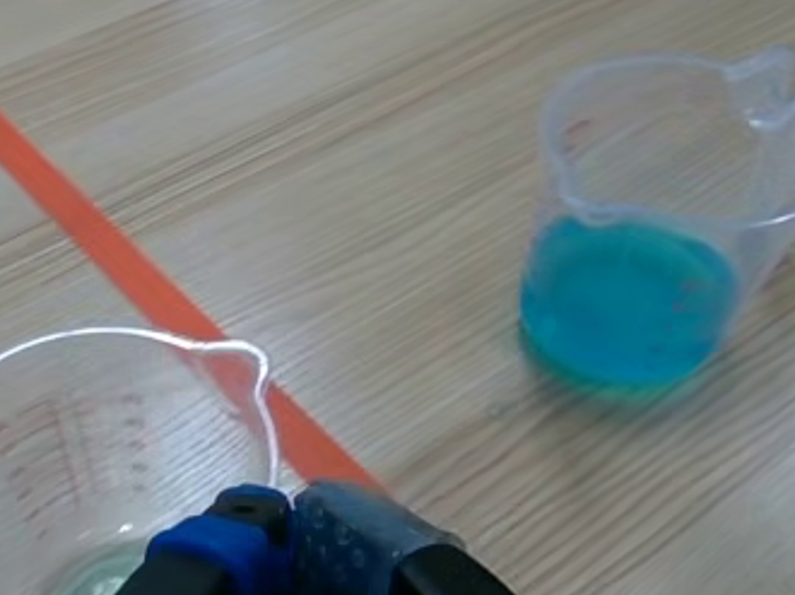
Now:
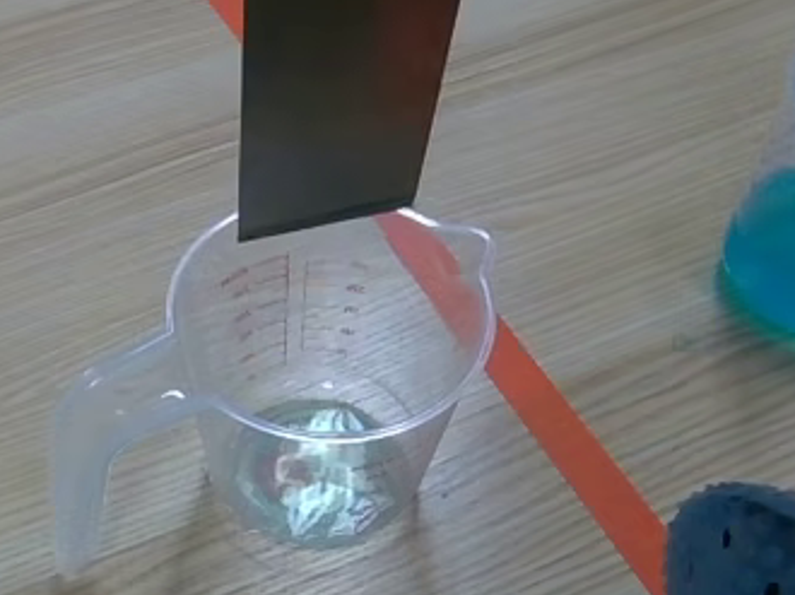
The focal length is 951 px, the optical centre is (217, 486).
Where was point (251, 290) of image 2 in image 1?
[18, 443]
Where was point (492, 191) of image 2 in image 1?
[280, 281]
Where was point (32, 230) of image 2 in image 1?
out of view
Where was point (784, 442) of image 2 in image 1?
[619, 499]
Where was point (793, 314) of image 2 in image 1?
[601, 364]
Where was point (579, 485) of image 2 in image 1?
hidden
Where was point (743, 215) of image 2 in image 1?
[530, 272]
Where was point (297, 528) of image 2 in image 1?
out of view
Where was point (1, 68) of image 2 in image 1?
out of view
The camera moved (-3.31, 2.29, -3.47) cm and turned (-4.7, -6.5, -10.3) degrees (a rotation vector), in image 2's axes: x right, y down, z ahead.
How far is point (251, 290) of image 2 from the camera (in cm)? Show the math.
Match in image 1: (18, 443)
Lens distortion: small
Corrected for the turn = (18, 443) rotated by (4.7, 6.5, 10.3) degrees = (144, 341)
Disparity in x = 144 - 251 = -107 px
Pixels from centre = 144 - 217 = -73 px
Depth = (focal length * move right - pixels from centre * move ahead) / disparity = (951 * (-3.31) - (-73) * (-3.47)) / (-107) = (-3147.81 - 253.31) / (-107) = -3401.12 / (-107) = 31.8 cm
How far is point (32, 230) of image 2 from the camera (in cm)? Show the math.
Match in image 1: out of view, so can't triangulate
Depth by eye ~ 41.6 cm
